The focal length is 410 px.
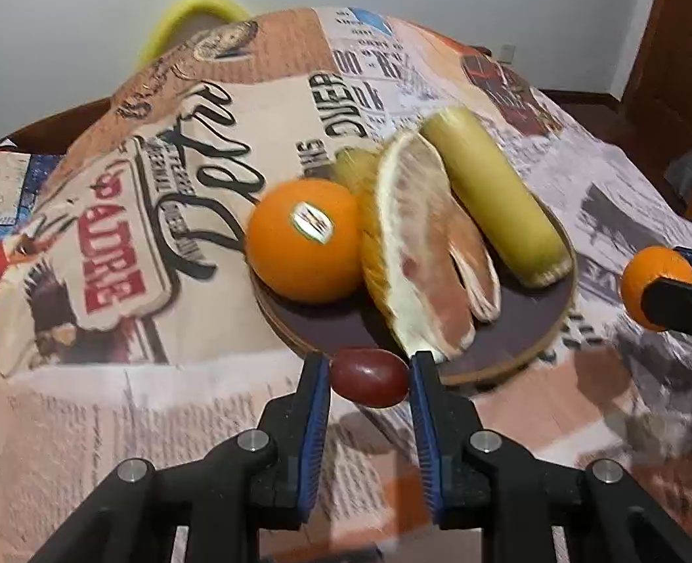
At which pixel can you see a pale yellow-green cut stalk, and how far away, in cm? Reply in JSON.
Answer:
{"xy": [495, 200], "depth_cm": 20.5}

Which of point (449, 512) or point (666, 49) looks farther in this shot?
point (666, 49)

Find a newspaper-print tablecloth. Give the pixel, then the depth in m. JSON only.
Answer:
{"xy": [121, 417], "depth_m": 0.164}

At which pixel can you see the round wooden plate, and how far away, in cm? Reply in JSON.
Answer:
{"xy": [528, 324], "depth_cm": 19.5}

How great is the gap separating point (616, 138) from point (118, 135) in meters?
2.09

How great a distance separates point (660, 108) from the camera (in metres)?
1.48

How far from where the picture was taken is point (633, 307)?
0.435ft

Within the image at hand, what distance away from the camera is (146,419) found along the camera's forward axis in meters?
0.17

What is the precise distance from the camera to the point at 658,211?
0.30 metres

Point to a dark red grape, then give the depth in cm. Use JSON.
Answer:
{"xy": [369, 376], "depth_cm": 12.3}

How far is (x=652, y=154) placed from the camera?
5.044ft

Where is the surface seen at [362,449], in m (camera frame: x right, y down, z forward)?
(0.006, 0.073, 0.166)

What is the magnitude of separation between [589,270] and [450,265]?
115mm

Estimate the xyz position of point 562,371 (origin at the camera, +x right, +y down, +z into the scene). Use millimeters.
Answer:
(112, 48, 186)

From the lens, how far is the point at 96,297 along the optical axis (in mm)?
202

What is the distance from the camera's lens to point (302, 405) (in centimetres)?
9.7

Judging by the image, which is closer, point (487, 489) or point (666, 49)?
point (487, 489)

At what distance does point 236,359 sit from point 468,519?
0.475 ft

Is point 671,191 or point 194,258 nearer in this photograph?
point 194,258

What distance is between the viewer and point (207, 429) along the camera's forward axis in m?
0.17

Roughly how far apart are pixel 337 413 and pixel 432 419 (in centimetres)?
9.4
